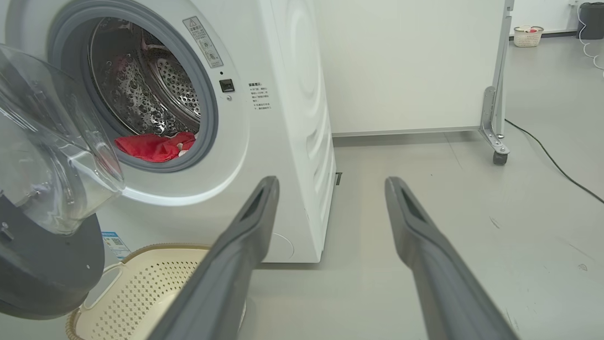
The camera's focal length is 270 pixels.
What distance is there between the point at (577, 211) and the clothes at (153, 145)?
roughly 1033 mm
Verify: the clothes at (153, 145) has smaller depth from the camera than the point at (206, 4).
no
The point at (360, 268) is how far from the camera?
roughly 619 mm
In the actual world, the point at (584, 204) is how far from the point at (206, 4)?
roughly 962 mm
